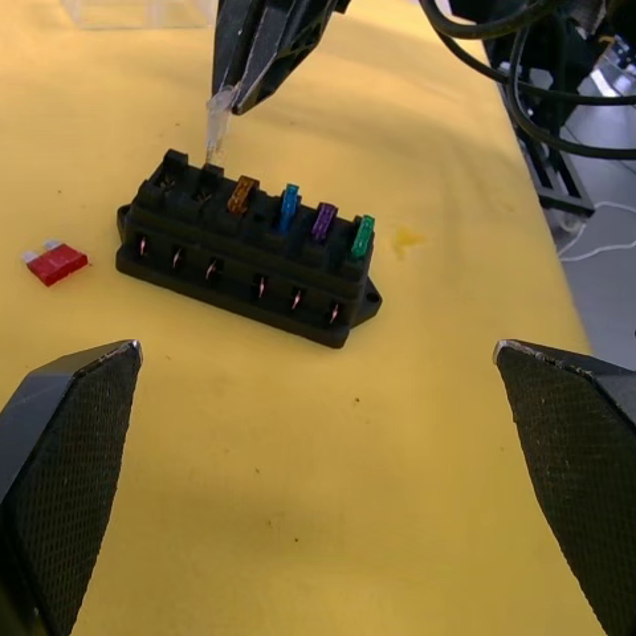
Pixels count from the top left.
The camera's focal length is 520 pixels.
Please work out how wide the red fuse at 58,261 is. No need to be exact.
It's about 2 cm across.

Let me know the depth of the red fuse at 58,261. No need to be exact.
Estimated at 20 cm.

